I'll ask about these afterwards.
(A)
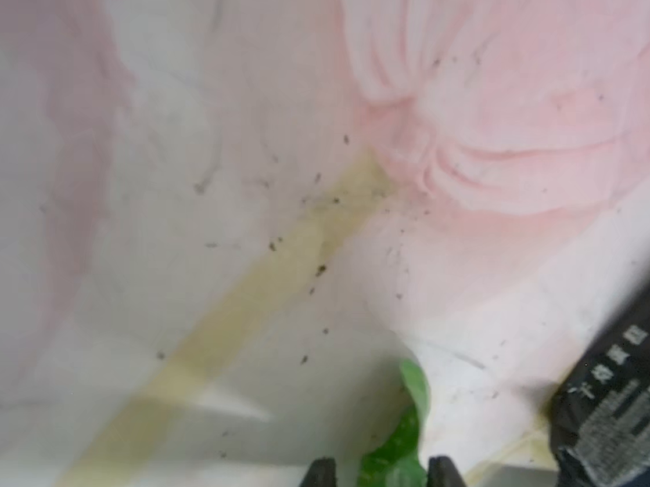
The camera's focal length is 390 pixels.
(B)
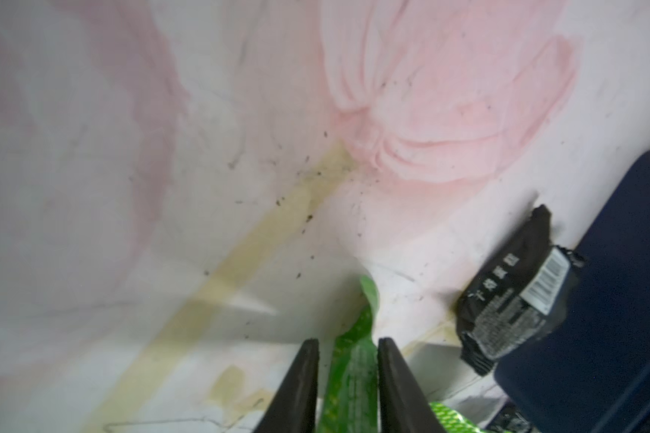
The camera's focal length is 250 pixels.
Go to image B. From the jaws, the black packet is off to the right as seen in the photo.
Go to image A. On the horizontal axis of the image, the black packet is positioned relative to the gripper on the right.
